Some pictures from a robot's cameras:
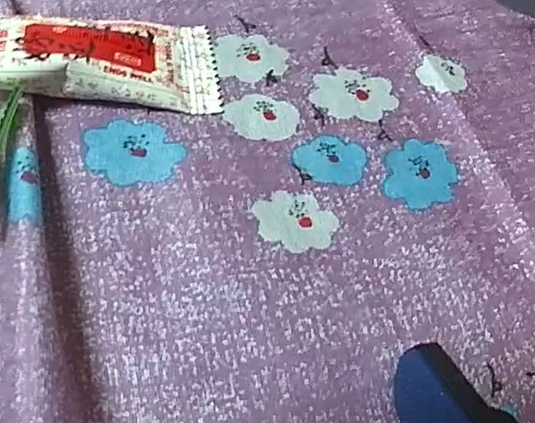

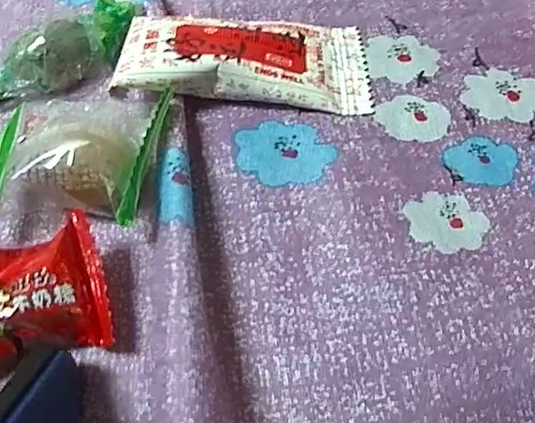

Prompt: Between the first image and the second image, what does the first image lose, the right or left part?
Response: left

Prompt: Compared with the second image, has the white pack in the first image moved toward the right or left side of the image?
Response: left

